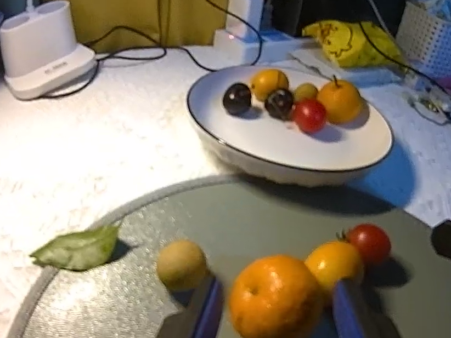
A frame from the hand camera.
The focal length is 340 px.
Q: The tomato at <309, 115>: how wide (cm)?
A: 2.9
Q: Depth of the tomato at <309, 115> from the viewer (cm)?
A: 27.4
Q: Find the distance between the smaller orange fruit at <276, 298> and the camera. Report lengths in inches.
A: 5.3
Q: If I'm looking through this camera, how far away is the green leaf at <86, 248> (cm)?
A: 16.8
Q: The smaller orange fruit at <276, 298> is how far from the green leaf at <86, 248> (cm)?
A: 11.2
